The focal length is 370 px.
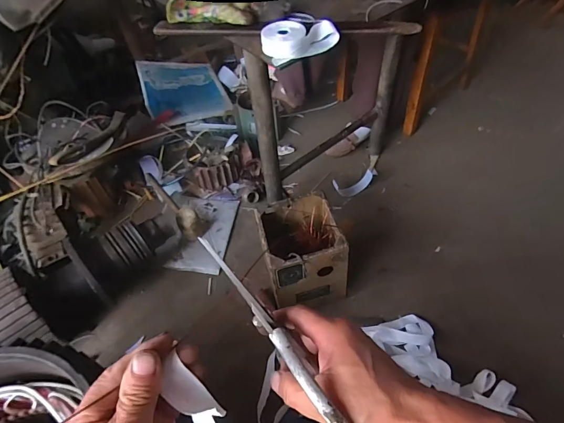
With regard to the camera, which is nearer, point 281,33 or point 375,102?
point 281,33

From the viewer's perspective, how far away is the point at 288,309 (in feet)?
1.028

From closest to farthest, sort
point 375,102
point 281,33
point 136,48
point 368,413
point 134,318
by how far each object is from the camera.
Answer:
point 368,413, point 281,33, point 134,318, point 375,102, point 136,48

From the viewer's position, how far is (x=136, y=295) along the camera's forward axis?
1.036 metres

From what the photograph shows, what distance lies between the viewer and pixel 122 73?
5.504 ft

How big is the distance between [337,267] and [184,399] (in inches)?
25.66

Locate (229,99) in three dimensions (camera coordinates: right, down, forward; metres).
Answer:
(-0.225, -0.481, 1.578)

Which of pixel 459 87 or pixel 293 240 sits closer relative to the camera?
pixel 293 240

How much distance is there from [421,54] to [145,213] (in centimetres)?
107.0

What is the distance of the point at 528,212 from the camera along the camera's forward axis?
1.323m

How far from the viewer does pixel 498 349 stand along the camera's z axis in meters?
0.945

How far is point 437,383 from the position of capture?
0.821 m

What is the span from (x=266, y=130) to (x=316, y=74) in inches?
23.19

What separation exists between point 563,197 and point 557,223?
22.9 cm

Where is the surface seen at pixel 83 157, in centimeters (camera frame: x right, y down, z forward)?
(-56.3, -15.4, 103.7)

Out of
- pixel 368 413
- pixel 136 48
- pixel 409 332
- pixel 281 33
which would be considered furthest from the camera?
pixel 136 48

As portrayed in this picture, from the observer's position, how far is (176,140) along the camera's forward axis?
4.581ft

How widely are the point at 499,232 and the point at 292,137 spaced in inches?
32.26

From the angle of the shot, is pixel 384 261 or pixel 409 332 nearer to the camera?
pixel 409 332

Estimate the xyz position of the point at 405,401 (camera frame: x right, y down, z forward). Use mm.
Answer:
(85, 132, 254)

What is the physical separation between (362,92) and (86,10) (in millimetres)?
1401

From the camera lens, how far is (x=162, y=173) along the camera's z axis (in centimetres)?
134.4

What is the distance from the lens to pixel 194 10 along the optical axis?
0.648 meters
